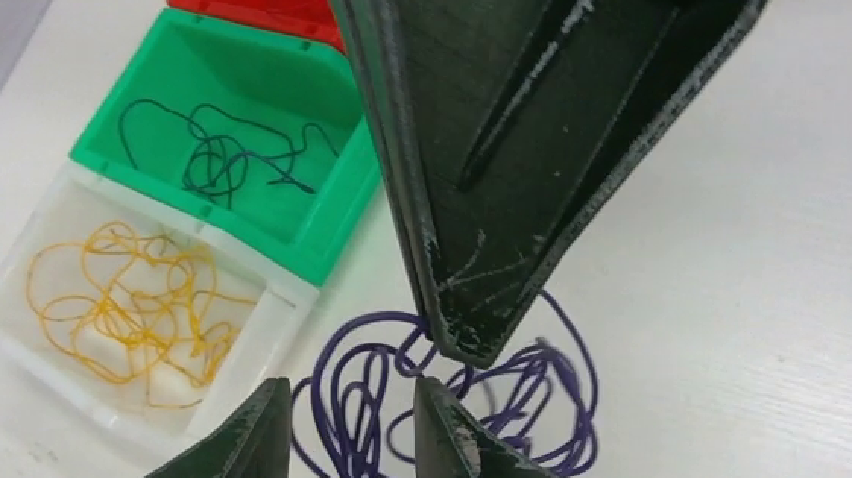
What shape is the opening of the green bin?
The opening of the green bin is roughly rectangular.
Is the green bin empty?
No, it holds a dark cord.
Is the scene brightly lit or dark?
Brightly lit
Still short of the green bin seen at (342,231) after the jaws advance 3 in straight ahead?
yes
